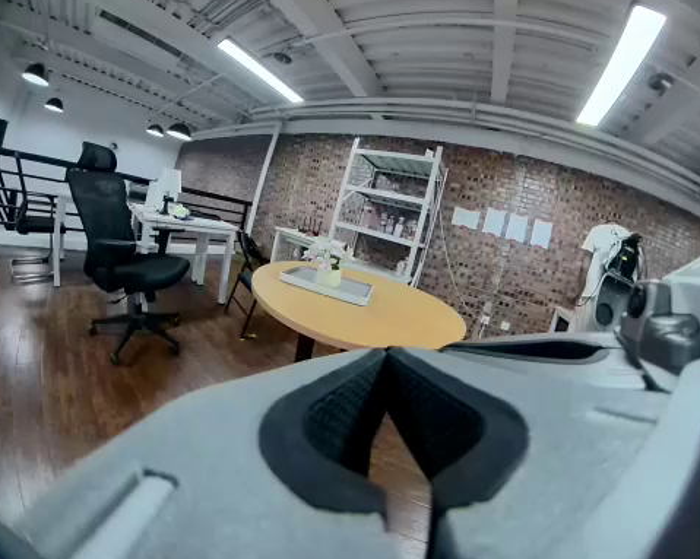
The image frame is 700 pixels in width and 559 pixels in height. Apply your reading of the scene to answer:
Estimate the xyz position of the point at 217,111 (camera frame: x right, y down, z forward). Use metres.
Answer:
(-2.958, -3.354, 3.579)

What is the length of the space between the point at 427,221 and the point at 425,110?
136.2 cm

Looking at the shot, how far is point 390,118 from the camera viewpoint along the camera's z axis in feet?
8.537

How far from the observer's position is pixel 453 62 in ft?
4.747

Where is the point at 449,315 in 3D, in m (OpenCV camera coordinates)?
(0.469, 0.187, 0.993)

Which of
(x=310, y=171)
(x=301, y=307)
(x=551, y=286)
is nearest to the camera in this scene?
(x=301, y=307)

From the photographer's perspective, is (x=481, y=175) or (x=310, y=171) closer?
(x=481, y=175)

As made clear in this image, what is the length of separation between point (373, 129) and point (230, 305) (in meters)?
2.914

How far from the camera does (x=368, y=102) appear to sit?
220.3cm

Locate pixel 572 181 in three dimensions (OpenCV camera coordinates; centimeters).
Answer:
(253.0, -105.5, 159.5)

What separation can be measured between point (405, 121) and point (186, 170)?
248.34 inches

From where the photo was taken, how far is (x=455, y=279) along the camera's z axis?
243.8 cm

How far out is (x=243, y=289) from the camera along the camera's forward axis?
2.595 m

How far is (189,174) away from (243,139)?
246.0cm

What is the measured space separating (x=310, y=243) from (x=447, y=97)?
2.619 meters

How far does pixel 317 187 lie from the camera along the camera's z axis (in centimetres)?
327.4

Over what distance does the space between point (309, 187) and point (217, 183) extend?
2887mm

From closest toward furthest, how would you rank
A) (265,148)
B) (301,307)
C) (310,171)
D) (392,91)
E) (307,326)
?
1. (307,326)
2. (301,307)
3. (392,91)
4. (310,171)
5. (265,148)

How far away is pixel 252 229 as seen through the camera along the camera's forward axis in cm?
406.4

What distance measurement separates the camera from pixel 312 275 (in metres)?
1.070

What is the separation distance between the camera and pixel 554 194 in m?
1.735

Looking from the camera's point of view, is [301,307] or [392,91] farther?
[392,91]

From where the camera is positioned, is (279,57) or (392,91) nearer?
(279,57)
